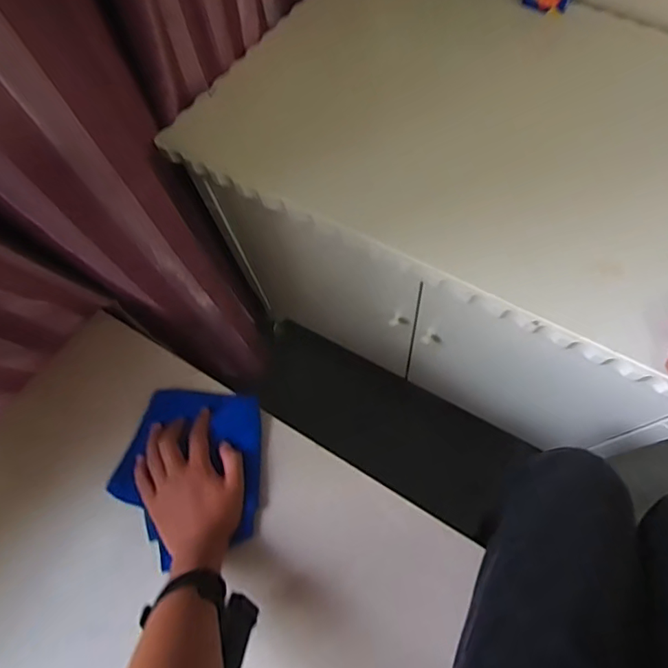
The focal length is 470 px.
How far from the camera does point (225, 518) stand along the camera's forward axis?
0.566 metres

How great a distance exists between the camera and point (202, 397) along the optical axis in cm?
66.6

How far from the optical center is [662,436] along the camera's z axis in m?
0.580

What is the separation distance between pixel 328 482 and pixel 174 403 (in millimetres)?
222

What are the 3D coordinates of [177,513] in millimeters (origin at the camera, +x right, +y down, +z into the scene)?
(-164, 190, 583)

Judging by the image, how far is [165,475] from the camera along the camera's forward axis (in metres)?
0.599

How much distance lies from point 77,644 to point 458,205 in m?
0.766

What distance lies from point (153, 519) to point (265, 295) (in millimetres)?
539

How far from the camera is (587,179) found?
0.687 metres

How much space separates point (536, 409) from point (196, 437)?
63.2 centimetres

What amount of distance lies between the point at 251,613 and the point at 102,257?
0.407 m

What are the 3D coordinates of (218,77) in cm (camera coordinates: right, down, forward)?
(-16.6, -38.1, 67.3)

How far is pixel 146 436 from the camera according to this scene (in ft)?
2.094

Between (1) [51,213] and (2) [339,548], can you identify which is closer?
(1) [51,213]

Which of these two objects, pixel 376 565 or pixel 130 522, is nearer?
pixel 376 565

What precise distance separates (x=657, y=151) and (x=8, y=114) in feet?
2.635

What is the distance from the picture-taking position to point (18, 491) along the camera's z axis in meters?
0.715

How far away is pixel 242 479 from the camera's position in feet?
1.972

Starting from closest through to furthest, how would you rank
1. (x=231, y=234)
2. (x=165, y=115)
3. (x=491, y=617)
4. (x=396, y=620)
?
(x=491, y=617) < (x=396, y=620) < (x=165, y=115) < (x=231, y=234)

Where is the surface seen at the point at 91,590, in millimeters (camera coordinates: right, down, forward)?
(-292, 309, 691)

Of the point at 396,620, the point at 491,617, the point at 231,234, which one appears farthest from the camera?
the point at 231,234

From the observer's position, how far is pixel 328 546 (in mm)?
587

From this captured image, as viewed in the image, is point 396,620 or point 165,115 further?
point 165,115
